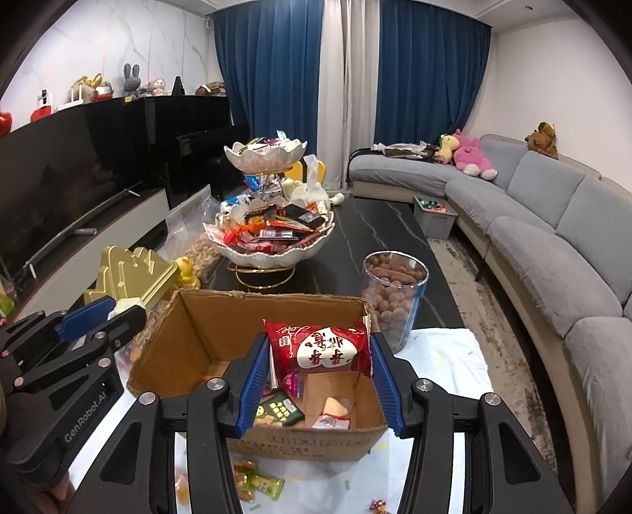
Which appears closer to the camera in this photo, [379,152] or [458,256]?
[458,256]

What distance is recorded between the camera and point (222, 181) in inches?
71.88

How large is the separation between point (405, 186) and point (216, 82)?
2259 millimetres

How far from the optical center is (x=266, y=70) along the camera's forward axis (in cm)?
178.0

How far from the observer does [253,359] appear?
92mm

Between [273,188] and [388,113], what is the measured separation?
1.953 metres

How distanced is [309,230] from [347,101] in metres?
2.189

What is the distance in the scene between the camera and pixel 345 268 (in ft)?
1.885

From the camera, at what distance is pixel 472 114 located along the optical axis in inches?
73.49

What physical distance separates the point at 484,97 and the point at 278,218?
112.82 inches

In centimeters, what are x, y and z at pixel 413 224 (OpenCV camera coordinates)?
(32.7, -16.5, 79.4)

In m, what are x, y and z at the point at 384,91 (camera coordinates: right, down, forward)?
(0.643, -1.802, 1.880)

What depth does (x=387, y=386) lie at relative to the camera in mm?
81

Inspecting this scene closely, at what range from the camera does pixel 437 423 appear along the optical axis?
0.057 meters

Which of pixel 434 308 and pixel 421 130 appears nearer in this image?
pixel 434 308

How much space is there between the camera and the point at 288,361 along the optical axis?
105 millimetres

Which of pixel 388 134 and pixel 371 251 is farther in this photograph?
pixel 388 134
